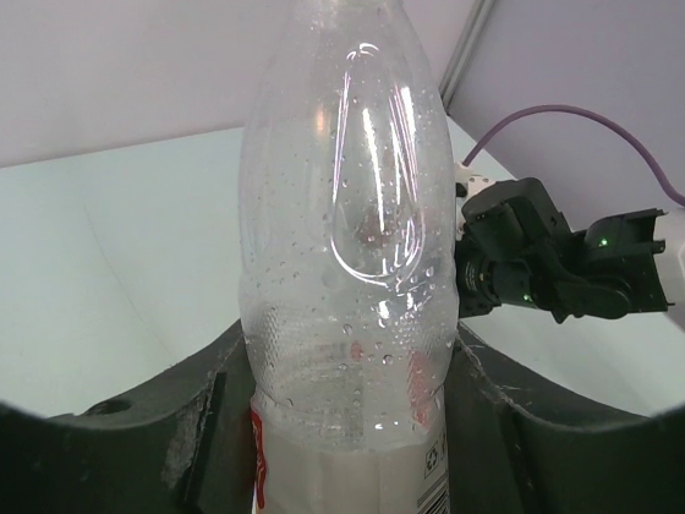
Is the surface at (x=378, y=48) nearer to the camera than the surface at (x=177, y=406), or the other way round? surface at (x=177, y=406)
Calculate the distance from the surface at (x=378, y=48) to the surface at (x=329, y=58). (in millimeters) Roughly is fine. 12
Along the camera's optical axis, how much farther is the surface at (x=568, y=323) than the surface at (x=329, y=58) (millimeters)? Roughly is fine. 545
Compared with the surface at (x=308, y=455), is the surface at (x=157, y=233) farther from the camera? yes
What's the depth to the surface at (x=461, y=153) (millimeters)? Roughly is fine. 880
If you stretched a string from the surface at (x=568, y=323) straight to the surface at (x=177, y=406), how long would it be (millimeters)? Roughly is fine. 680
